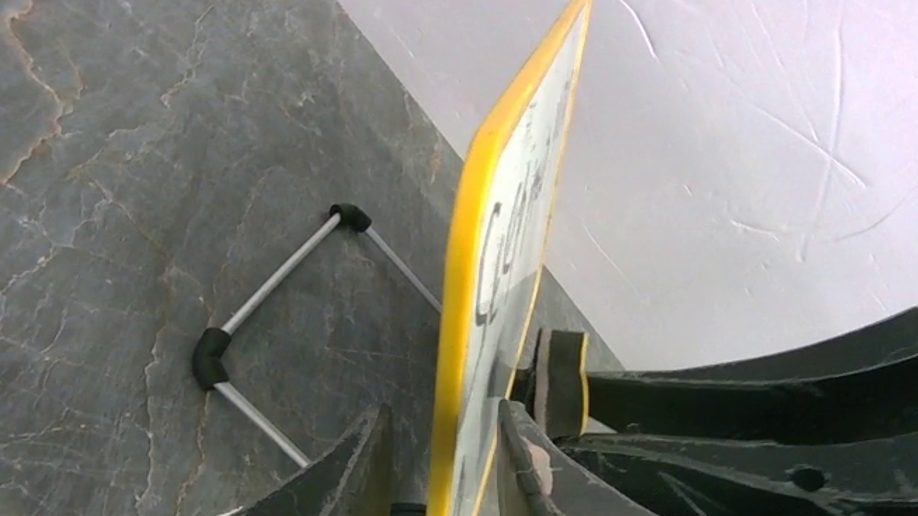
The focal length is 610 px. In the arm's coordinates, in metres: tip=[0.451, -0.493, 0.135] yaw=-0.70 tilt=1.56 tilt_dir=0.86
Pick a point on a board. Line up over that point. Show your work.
Board: at (468, 361)
Spot straight below the gripper: (442, 413)
Error right in the picture ≈ -0.015 m (as if seen from straight overhead; perspective puts the point's pixel right of the landing spot)
Error up in the picture ≈ -0.002 m
Picture right, in the arm's axes = (cos(yaw), sin(yaw)) = (cos(-0.70), sin(-0.70)) = (0.765, -0.644)
Picture up, in the arm's axes = (-sin(yaw), cos(yaw)) = (0.644, 0.765)
Move = error right × picture right + error up × picture up = -0.015 × (0.765, -0.644) + (-0.002) × (0.644, 0.765) = (-0.013, 0.008) m
New position = tip + move = (0.451, -0.493) + (-0.013, 0.008) = (0.438, -0.485) m
Distance to move = √((-0.013)² + 0.008²) = 0.015 m
Lined up before moving (within 0.02 m)? 0.015 < 0.02, so yes
